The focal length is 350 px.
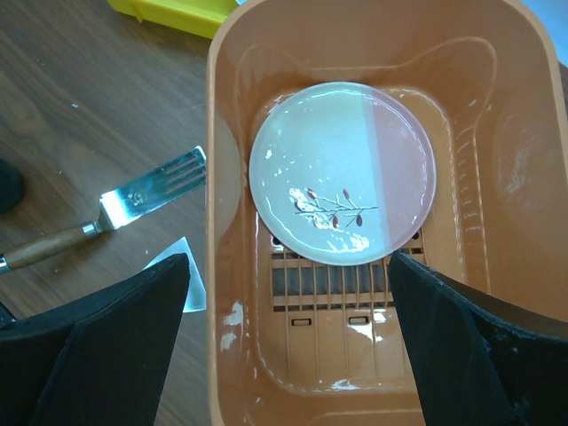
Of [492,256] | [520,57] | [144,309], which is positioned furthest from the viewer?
[492,256]

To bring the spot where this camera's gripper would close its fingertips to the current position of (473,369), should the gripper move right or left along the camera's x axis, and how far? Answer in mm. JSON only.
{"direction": "right", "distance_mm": 44}

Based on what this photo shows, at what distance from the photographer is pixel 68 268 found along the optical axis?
16.35 inches

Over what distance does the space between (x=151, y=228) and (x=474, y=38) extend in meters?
0.39

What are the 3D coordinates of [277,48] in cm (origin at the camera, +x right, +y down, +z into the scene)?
(-1.3, -16.3, 33.2)

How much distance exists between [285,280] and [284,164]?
13.0 cm

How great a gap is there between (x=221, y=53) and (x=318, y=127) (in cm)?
15.4

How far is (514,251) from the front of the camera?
322mm

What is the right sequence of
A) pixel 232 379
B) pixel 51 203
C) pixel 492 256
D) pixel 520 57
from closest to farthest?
pixel 232 379 → pixel 520 57 → pixel 492 256 → pixel 51 203

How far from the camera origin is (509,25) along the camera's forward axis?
0.29 metres

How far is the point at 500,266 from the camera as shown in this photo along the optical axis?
1.123ft

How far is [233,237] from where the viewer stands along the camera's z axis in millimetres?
310

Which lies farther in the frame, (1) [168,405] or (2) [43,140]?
(2) [43,140]

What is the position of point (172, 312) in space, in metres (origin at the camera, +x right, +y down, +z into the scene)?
(-0.044, 0.035, 0.128)

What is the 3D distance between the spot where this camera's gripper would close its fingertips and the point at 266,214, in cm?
23.8

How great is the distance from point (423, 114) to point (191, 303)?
13.96 inches

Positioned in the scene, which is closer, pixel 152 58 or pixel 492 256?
pixel 492 256

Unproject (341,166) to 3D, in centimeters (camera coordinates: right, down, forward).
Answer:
(5.7, -5.9, 39.6)

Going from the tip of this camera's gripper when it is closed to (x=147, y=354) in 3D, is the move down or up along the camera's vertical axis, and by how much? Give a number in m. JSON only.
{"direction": "down", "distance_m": 0.024}

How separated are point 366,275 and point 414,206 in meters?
0.09

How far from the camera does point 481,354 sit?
0.08 meters

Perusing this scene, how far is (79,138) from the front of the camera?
1.432 feet

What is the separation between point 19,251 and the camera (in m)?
0.36

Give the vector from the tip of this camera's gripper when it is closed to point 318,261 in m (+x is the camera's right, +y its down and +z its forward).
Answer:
(0.031, 0.028, 0.228)

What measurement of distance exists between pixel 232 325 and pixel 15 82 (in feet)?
1.43

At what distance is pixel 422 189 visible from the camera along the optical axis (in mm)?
391

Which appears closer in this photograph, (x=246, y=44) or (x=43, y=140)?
(x=246, y=44)
